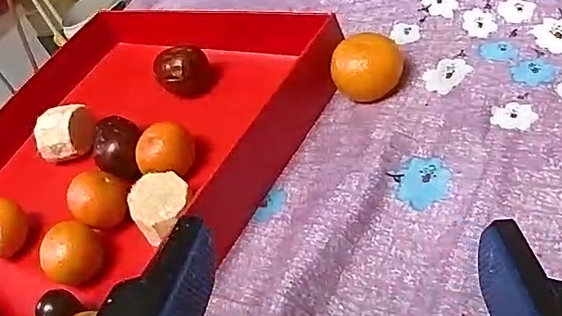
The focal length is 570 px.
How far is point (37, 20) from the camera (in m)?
2.17
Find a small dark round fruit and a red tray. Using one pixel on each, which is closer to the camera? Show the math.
Small dark round fruit: pixel (179, 70), depth ≈ 33.2 cm
Red tray: pixel (287, 99), depth ≈ 27.5 cm
Depths: 27.5 < 33.2
Closer: red tray
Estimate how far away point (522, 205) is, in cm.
20.7
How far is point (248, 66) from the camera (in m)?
0.35
